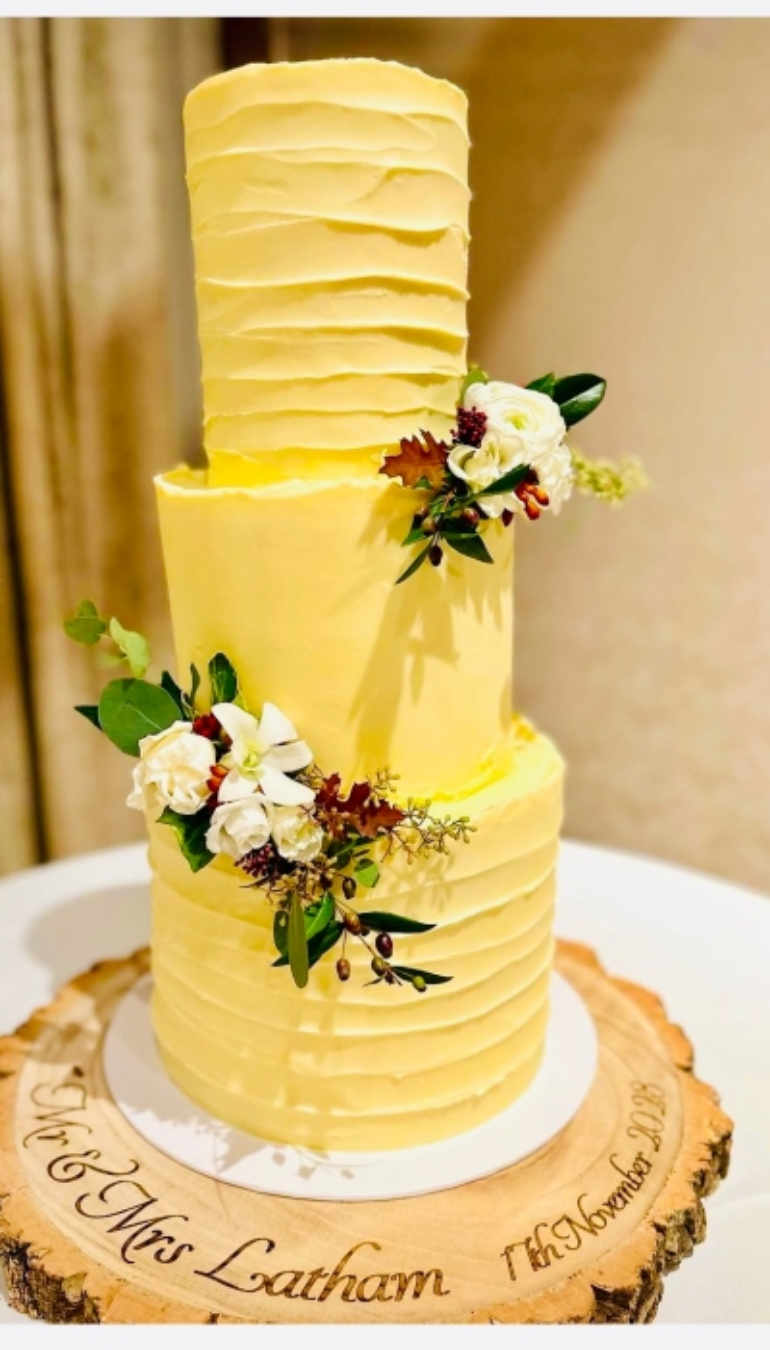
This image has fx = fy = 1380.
Q1. Can you tell how far the white round cake board at (345, 1169) is from the camera, in millimetres?
A1. roughly 793 millimetres

Q2. Can you tell how far the top cake tier at (328, 264) is from the camera, in millimetres?
A2. roughly 727 millimetres

Q3. Can you tell how far the floral arrangement on cake at (264, 805) is from the camera, in millimetres?
A3. roughly 727 millimetres

Q4. Can you tell how far the three-tier wedding cake at (335, 638) is from the camera, in millimetres?
A4. roughly 758 millimetres

Q5. is the three-tier wedding cake at (335, 638) thinner than 110 millimetres across
True or false?
A5. false

Q6. Could you tell me how long the white round cake board at (345, 1169) is in the real world, in millimetres?
A6. roughly 264 millimetres

Q7. Planning a pinch grasp on the top cake tier at (328, 264): how wide is it, in millimetres?
A7. roughly 144 millimetres

Q8. Can you estimate how far the three-tier wedding cake at (335, 638) is from the top cake tier at (328, 264), in millimetres?
A8. roughly 198 millimetres

